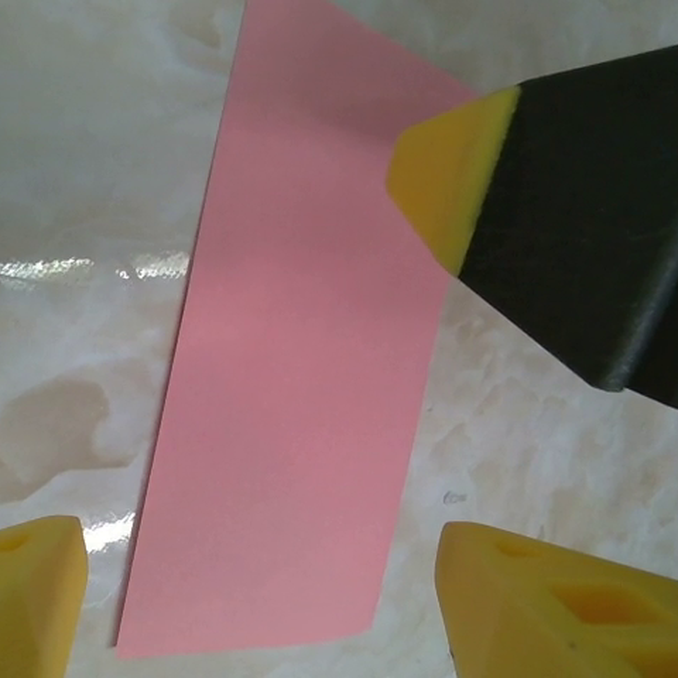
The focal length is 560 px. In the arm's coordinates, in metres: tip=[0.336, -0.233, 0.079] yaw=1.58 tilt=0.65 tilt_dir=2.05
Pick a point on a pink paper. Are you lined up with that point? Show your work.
Pink paper: at (305, 345)
Where the gripper would land if lowered straight down: (126, 438)
Gap right in the picture: about 0.056 m
Gap up in the picture: about 0.020 m
Picture right, in the arm's axes = (cos(yaw), sin(yaw)) = (cos(1.58), sin(1.58)) = (-0.009, 1.000)
Picture up, in the arm's axes = (-sin(yaw), cos(yaw)) = (-1.000, -0.009)
Move = gap right * picture right + gap up * picture up = 0.056 * (-0.009, 1.000) + 0.020 * (-1.000, -0.009) = (-0.021, 0.056) m
Goal = tip + move = (0.336, -0.233) + (-0.021, 0.056) = (0.315, -0.177) m
Length of the move = sqrt((-0.021)^2 + 0.056^2) = 0.060 m
Lined up (within 0.02 m)? 0.060 >= 0.02, so no
